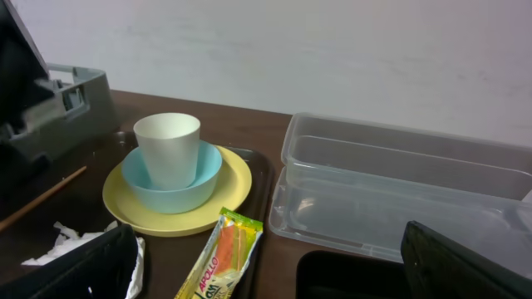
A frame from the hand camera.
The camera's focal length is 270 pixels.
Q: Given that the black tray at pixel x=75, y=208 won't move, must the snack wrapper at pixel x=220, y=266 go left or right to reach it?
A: left
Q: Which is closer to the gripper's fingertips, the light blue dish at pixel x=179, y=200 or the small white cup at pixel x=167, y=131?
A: the light blue dish
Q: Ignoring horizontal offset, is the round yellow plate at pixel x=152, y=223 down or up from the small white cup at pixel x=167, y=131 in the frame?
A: down
